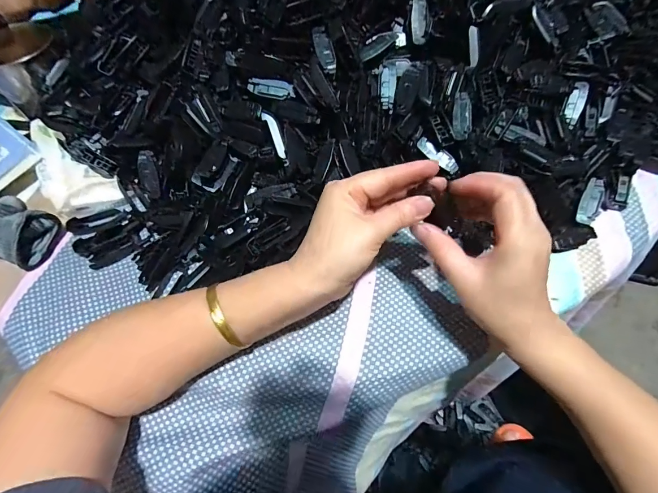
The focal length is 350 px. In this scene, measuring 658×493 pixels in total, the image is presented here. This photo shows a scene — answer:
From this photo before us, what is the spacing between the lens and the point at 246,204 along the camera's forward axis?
1.107ft

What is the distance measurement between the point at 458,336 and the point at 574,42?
336 mm

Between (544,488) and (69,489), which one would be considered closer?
(69,489)

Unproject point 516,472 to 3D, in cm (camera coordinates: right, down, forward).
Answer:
(18.4, 22.2, 33.9)

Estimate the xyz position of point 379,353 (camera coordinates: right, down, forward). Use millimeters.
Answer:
(43, 92, 297)

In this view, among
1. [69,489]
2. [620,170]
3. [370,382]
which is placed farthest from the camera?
[620,170]

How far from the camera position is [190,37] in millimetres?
361

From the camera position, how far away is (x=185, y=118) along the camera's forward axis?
347 millimetres

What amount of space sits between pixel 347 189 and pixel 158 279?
21.3 cm

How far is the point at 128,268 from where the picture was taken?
1.141ft

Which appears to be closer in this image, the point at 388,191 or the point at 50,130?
the point at 388,191

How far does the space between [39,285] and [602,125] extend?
59.2cm

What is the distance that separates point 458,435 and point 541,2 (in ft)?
3.21

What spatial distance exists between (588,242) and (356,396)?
278 mm

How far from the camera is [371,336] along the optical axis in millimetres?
305

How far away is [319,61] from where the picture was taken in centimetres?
32.7

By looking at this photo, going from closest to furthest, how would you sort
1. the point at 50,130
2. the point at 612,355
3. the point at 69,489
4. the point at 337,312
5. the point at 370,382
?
the point at 69,489 → the point at 370,382 → the point at 337,312 → the point at 50,130 → the point at 612,355

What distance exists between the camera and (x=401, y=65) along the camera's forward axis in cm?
34.1

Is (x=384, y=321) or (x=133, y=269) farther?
(x=133, y=269)

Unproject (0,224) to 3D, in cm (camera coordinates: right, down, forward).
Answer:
(-32.6, -2.2, 34.3)

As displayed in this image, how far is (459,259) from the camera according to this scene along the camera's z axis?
0.795ft

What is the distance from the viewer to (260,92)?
1.115ft

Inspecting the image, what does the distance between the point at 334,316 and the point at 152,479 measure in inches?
7.80
